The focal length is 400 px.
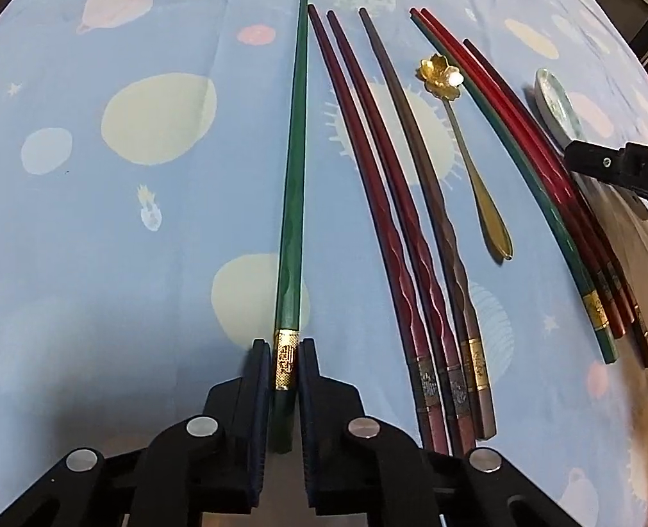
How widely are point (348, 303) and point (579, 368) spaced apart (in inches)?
4.73

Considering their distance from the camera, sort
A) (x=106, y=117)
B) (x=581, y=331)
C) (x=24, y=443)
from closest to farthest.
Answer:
(x=24, y=443) → (x=106, y=117) → (x=581, y=331)

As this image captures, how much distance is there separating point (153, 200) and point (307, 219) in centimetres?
5.8

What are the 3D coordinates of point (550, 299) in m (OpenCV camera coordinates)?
(0.107, 0.018, 0.163)

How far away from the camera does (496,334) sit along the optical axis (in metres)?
0.149

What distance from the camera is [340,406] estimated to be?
0.092m

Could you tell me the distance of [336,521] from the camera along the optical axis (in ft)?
0.359

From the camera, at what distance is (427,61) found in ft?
0.624

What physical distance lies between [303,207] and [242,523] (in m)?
0.114

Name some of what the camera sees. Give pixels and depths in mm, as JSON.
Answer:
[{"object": "gold flower spoon", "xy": [467, 152], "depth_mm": 183}, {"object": "green chopstick", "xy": [293, 166], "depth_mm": 154}]

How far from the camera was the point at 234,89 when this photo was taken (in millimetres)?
161

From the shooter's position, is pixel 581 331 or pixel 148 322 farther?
pixel 581 331

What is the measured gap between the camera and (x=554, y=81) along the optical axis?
223 millimetres

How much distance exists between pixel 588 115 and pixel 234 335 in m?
0.293

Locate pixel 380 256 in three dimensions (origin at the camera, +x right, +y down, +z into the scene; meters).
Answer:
(0.021, -0.002, 0.148)

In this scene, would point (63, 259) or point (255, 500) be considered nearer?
point (255, 500)

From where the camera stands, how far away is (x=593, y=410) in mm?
149

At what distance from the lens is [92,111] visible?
141mm
